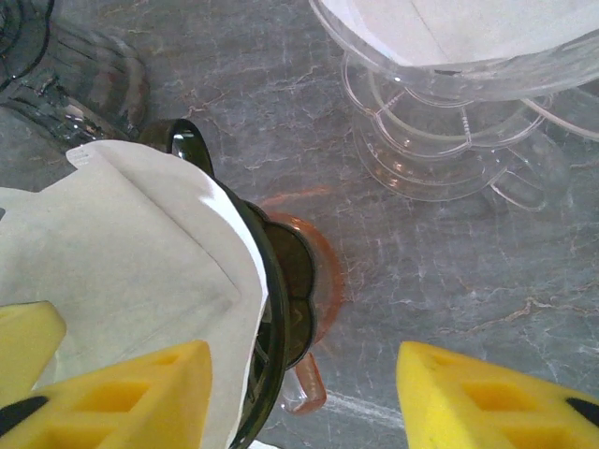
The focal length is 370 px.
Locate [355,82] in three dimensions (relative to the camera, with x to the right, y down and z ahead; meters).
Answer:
(0.025, -0.067, 0.175)

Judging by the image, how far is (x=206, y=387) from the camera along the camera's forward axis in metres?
0.089

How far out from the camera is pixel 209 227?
5.41 inches

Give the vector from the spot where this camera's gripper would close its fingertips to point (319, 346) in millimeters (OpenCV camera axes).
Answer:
(11, 55, 170)

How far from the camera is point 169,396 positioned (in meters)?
0.067

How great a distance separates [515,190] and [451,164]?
0.044m

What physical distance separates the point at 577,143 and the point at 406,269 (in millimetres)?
137

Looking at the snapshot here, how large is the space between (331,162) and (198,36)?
163 millimetres

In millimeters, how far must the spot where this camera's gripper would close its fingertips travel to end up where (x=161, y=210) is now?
78

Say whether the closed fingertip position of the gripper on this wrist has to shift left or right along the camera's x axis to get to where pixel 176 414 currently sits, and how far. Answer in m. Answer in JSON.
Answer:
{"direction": "left", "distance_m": 0.025}

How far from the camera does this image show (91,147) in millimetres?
110

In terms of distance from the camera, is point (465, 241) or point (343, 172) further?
point (343, 172)

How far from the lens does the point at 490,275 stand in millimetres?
241

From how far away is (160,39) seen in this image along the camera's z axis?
320 mm

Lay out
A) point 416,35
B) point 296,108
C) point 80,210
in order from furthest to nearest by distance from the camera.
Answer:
point 296,108 → point 416,35 → point 80,210

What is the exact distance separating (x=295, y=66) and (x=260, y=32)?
45 millimetres

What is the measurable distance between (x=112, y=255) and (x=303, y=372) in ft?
0.403

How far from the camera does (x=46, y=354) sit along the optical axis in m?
0.118

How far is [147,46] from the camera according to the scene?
322 mm

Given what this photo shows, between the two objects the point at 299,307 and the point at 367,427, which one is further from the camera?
the point at 367,427

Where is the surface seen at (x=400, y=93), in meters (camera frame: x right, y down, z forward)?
(0.044, -0.059, 0.167)

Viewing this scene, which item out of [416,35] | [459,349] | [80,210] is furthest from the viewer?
[459,349]

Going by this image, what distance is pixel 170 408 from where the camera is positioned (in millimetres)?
67

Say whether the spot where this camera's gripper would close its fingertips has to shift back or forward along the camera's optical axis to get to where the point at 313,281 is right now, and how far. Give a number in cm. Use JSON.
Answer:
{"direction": "forward", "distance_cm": 8.4}

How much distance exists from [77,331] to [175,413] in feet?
0.301

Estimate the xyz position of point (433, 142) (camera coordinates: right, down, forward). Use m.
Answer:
(0.059, -0.035, 0.164)

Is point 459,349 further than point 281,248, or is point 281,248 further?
point 459,349
